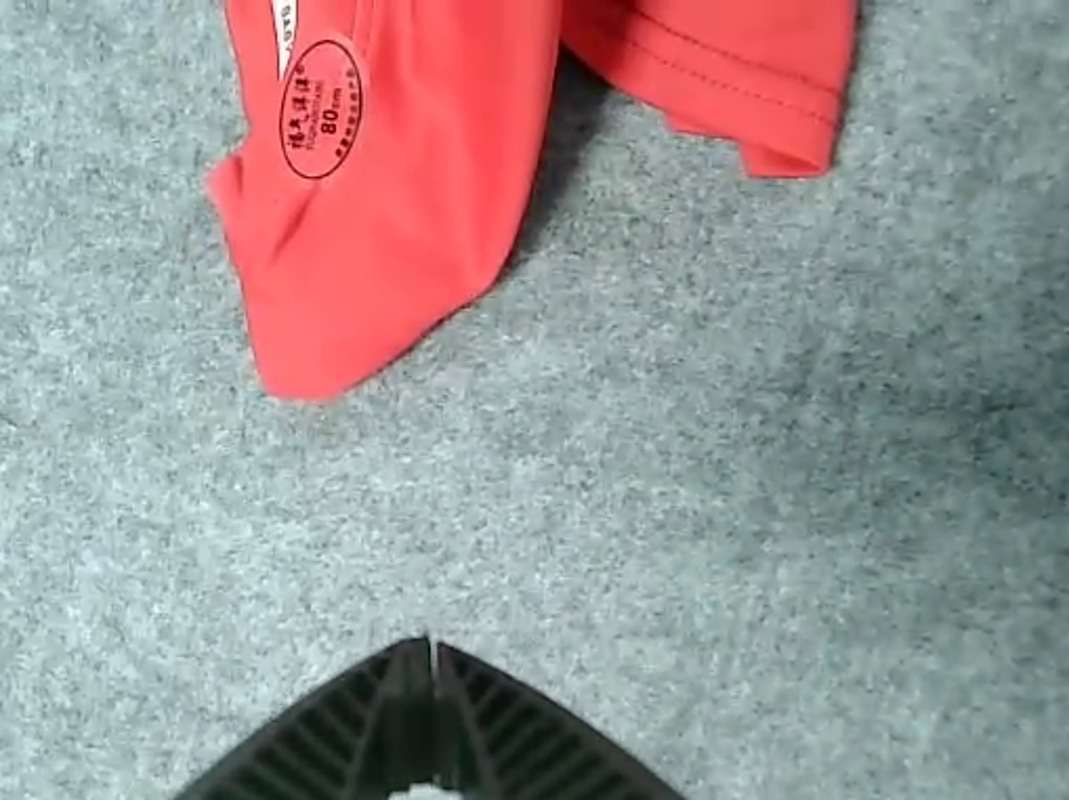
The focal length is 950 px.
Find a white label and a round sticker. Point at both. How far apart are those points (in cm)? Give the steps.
White label: at (284, 53), depth ≈ 24.5 cm
Round sticker: at (322, 93), depth ≈ 23.6 cm
Offset in the image plane ≈ 1.8 cm
Depth offset = 24.5 - 23.6 = 0.9 cm
Straight-line distance = sqrt(offset in the image plane^2 + depth offset^2) = sqrt(1.8^2 + 0.9^2) = 2.0 cm
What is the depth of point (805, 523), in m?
0.232
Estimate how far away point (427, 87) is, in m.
0.233
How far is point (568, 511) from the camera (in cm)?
24.5
